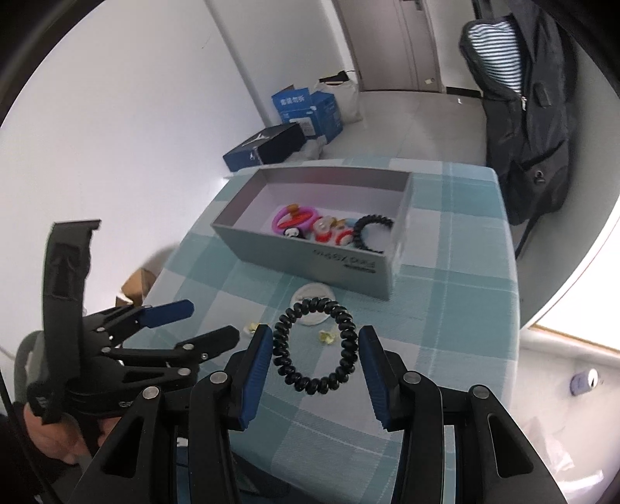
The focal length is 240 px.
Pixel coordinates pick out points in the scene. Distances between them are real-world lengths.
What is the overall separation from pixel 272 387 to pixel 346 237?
14.9cm

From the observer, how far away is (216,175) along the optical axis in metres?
1.047

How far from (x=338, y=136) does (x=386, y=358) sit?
152.8cm

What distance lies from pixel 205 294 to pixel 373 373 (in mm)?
237

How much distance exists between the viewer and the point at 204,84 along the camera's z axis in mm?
790

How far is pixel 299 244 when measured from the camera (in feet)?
0.590

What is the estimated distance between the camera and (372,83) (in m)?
1.815

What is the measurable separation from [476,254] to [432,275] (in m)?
0.051

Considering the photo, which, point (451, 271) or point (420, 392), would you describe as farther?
point (451, 271)

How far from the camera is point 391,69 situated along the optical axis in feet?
5.242

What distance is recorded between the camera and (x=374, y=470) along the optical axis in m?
0.118

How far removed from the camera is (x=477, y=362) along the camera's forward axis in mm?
138

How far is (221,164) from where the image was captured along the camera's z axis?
41.46 inches

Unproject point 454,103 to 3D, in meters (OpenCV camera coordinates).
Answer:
(1.117, -1.338, 1.349)

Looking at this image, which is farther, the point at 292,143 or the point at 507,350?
the point at 292,143

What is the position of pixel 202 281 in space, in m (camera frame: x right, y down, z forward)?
(-0.143, 0.015, 0.276)

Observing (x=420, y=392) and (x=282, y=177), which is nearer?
(x=420, y=392)

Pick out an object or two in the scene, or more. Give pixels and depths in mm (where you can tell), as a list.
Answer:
- badge (314,317)
- grey box (310,256): 188 mm
- black spiral hair tie (315,345)
